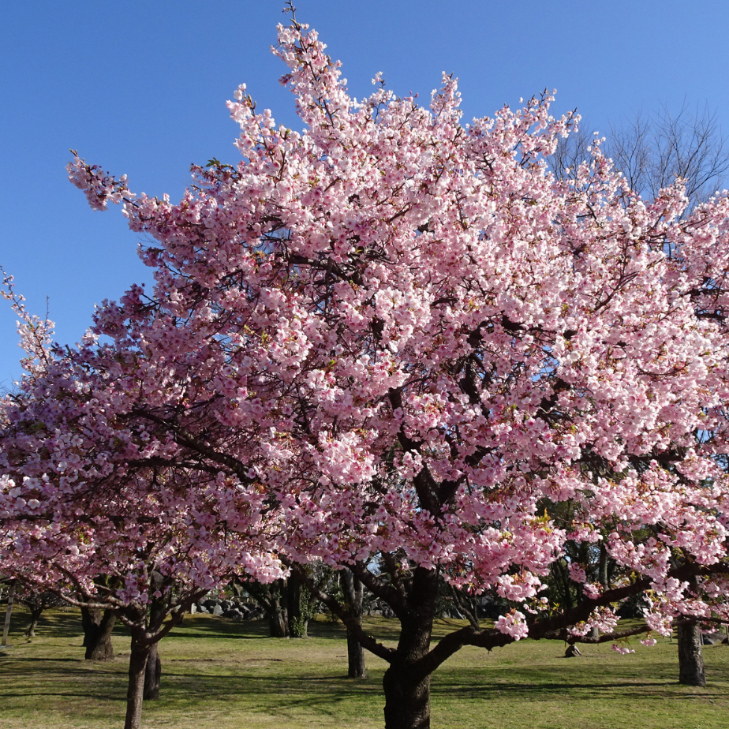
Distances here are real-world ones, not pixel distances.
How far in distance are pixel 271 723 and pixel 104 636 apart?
1044cm

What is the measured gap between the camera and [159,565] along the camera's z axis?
11.0 metres

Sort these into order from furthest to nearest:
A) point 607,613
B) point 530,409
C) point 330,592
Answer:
point 330,592, point 607,613, point 530,409

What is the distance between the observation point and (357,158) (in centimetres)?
622

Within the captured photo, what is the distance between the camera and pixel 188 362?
6.83 meters

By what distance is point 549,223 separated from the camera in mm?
8080

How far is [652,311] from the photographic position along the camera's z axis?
6.69m

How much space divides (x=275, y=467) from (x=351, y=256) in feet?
7.56

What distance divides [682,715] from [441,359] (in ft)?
37.4

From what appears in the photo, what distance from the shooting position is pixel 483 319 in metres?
5.99

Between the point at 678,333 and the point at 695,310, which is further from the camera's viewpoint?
the point at 695,310

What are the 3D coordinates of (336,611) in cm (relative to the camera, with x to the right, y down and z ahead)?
(-34, 300, 735)

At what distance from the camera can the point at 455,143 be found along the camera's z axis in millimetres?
8513

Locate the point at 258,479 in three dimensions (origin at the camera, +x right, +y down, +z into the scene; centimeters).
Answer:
(-109, 118, 625)

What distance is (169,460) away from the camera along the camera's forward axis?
671 centimetres

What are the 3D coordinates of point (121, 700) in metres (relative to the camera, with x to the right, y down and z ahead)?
(-5.76, 7.94, 14.32)

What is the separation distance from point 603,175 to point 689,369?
19.0ft

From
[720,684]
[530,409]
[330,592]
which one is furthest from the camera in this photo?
[330,592]

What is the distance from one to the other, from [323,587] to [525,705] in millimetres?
7478

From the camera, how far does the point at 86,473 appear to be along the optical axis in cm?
574

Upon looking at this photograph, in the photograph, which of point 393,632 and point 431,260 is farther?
point 393,632

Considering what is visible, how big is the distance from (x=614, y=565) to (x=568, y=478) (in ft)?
77.2
